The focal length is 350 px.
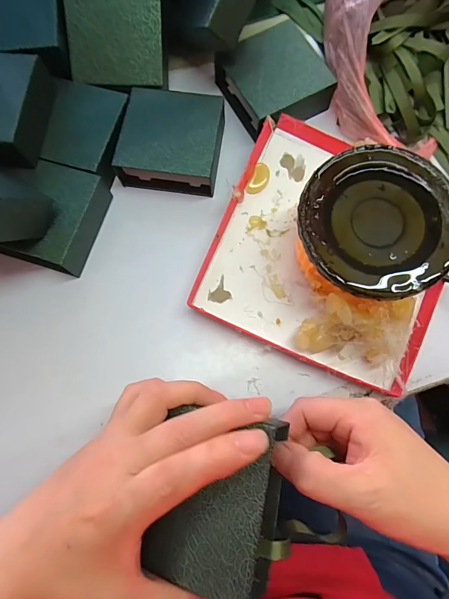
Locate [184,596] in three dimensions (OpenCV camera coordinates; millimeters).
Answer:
(-22, 158, 187)

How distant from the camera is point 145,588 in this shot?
0.591ft

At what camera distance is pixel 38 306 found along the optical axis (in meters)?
0.34

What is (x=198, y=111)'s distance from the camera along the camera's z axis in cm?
33.3

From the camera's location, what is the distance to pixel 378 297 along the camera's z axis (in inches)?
9.56

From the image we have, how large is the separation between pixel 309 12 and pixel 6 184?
0.39 metres

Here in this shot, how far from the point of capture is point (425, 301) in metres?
0.31

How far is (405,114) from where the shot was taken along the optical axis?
1.133ft

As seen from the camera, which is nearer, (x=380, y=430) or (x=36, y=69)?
(x=380, y=430)

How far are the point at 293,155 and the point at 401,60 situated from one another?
13.4 cm

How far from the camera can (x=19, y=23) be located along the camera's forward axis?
323 millimetres

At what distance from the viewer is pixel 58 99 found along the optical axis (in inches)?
13.43

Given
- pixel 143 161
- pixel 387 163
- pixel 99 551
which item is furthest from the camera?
pixel 143 161

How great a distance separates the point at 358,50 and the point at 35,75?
0.965ft

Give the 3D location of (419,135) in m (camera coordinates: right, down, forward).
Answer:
(0.197, -0.166, 0.353)

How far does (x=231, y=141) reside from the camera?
0.37 meters

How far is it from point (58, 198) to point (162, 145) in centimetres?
10.6

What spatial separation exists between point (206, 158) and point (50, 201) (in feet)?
0.48

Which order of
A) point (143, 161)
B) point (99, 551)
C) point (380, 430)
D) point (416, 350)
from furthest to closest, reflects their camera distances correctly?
point (143, 161), point (416, 350), point (380, 430), point (99, 551)

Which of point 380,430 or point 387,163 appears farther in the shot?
point 387,163

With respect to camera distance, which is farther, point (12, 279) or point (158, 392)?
point (12, 279)

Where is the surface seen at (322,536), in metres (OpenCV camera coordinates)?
(0.068, 0.164, 0.243)

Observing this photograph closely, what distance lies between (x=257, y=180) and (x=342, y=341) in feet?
0.55
